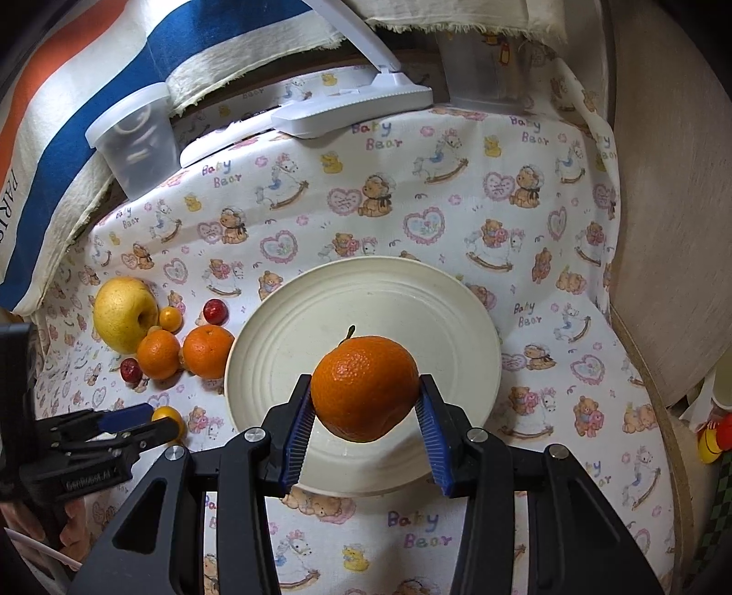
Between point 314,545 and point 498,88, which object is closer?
point 314,545

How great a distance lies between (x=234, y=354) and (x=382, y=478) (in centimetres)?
14.2

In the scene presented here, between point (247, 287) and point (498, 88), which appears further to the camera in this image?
point (247, 287)

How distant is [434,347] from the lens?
0.664ft

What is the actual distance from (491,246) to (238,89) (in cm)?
32.7

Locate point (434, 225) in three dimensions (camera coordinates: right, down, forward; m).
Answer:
(0.059, -0.071, 0.231)

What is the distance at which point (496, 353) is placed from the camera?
6.55 inches

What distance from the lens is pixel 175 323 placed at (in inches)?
10.32

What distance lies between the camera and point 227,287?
0.269 meters

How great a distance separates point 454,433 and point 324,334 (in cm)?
16.5

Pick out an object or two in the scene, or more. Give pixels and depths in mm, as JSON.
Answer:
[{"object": "mandarin", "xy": [363, 387], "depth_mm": 95}]

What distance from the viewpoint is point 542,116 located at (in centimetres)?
17.8

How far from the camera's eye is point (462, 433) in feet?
0.251

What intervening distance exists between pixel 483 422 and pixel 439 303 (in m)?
0.109

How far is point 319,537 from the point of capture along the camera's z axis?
0.126m

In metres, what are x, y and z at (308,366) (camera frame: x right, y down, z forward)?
(-0.044, 0.044, 0.208)

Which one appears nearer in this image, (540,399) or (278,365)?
(540,399)

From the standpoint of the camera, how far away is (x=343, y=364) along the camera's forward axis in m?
0.099
